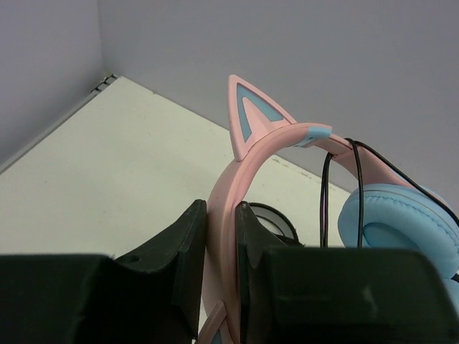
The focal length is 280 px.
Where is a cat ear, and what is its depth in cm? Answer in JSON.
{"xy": [255, 115], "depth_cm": 15.7}
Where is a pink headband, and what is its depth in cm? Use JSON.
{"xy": [263, 129], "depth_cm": 15.6}
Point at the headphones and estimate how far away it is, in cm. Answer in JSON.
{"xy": [409, 218], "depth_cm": 19.8}
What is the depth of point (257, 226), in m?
0.103
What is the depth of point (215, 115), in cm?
64.1
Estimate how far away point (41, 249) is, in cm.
41.3
